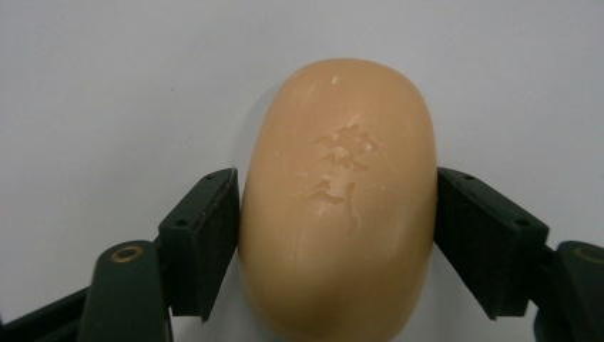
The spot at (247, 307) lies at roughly 101 mm from the camera.
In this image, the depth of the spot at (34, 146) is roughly 121 mm.
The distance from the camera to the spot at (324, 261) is 72 mm.
